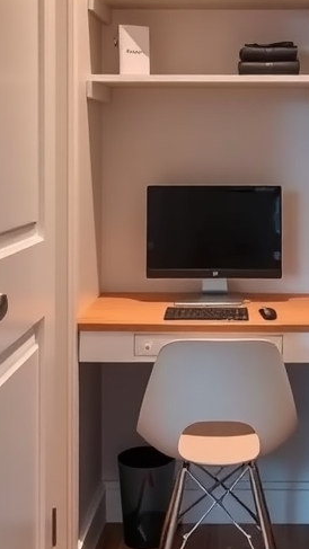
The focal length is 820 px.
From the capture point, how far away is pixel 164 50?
2994mm

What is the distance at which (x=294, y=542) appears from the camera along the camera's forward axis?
3.01 m

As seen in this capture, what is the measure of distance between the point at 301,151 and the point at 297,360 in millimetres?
846

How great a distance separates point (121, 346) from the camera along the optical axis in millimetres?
2608

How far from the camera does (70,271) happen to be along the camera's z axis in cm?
252

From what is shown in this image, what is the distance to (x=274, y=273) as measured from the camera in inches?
114

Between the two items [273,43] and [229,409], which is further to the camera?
[273,43]

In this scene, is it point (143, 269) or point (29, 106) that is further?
point (143, 269)

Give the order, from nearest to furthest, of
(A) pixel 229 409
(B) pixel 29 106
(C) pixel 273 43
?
(B) pixel 29 106 → (A) pixel 229 409 → (C) pixel 273 43

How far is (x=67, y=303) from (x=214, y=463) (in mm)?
637

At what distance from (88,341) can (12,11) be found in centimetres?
116

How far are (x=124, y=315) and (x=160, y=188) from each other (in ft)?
1.65

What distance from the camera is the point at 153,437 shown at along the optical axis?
8.16 feet

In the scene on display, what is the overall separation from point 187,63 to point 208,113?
0.67 feet

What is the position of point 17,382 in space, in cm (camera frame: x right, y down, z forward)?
(-30, 23, 187)

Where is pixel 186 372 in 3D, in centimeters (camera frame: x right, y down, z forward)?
(9, 27, 237)

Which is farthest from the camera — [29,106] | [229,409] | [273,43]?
[273,43]

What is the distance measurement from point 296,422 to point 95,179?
1089mm

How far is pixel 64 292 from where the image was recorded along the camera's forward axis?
2.52 meters

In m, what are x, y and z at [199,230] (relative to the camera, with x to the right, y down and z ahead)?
(0.16, -0.16, 2.94)

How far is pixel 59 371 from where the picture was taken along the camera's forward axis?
254 cm

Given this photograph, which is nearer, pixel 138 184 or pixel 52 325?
pixel 52 325

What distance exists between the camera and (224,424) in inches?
103
